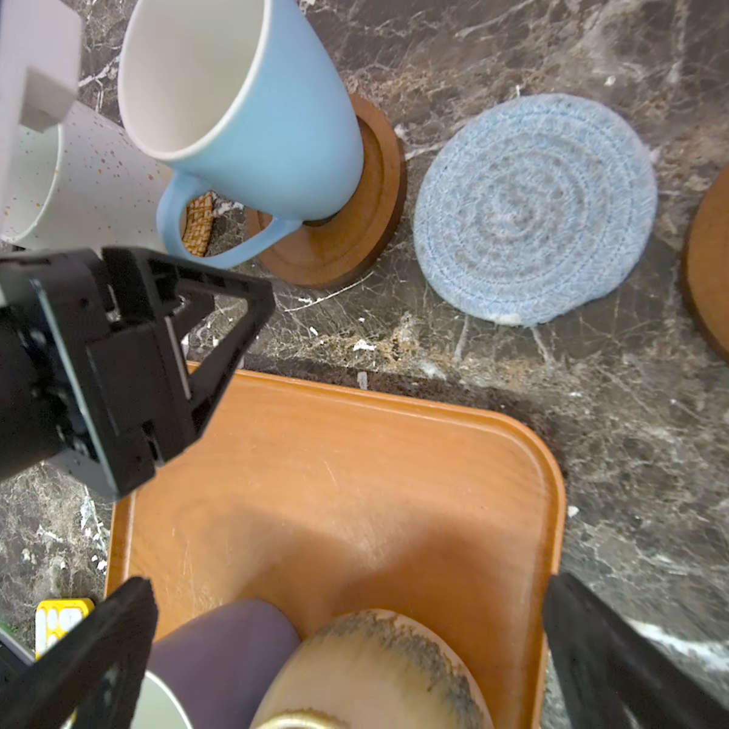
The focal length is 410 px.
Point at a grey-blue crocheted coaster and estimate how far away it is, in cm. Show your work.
Location: (533, 209)
Edges: (423, 176), (648, 242)
Span in pixels = sqrt((648 - 423)^2 + (242 - 176)^2) = 234 px
Physical span ≈ 11.0 cm
Distance from the camera = focal length * physical span / span in pixels = 410 * 11.0 / 234 = 19.3 cm
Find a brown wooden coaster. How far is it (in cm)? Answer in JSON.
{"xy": [366, 215], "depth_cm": 23.6}
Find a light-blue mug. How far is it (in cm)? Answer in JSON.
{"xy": [253, 107], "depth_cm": 15.0}
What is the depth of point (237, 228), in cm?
29.4
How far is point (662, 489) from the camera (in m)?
0.176
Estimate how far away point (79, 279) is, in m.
0.110
